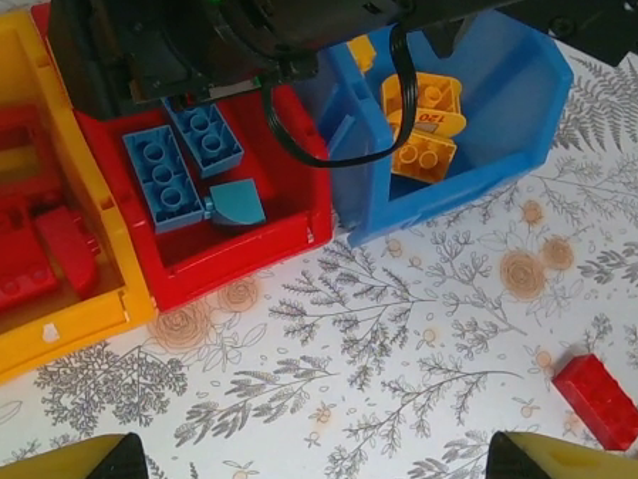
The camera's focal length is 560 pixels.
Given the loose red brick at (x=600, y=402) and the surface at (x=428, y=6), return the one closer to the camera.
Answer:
The surface at (x=428, y=6).
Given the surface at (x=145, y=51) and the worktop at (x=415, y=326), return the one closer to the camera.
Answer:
The surface at (x=145, y=51).
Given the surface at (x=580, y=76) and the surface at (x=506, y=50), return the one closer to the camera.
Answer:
The surface at (x=506, y=50).
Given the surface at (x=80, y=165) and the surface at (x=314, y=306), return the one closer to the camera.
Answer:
The surface at (x=80, y=165).
